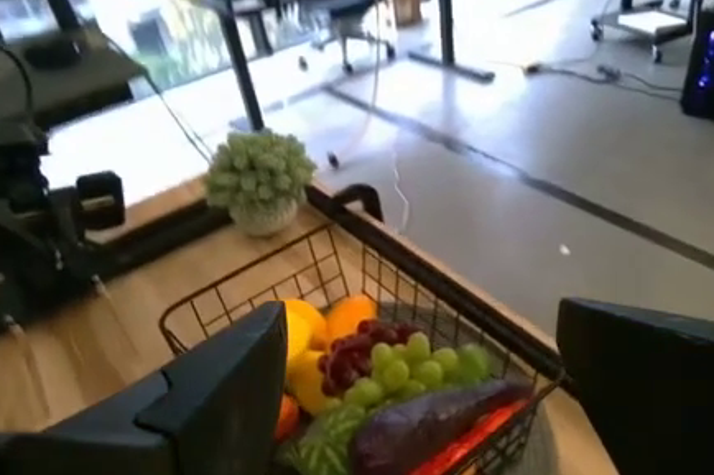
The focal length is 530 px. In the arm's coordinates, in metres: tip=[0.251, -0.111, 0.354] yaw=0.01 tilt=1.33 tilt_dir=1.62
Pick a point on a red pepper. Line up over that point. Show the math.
Red pepper: pixel (443, 465)
Spot straight below the gripper: below the image
Gap right in the image: about 0.002 m
Gap up in the image: about 0.117 m
Image right, in the arm's axes = (cos(yaw), sin(yaw)) = (cos(0.01), sin(0.01)) = (1.000, 0.010)
Image up, in the arm's axes = (-sin(yaw), cos(yaw)) = (-0.010, 1.000)
Move = gap right * image right + gap up * image up = 0.002 * (1.000, 0.010) + 0.117 * (-0.010, 1.000) = (0.001, 0.117) m
Target = tip + move = (0.251, -0.111) + (0.001, 0.117) = (0.252, 0.006) m
Distance to move = sqrt(0.001^2 + 0.117^2) = 0.117 m
Lined up already (within 0.02 m)? 0.117 >= 0.02, so no
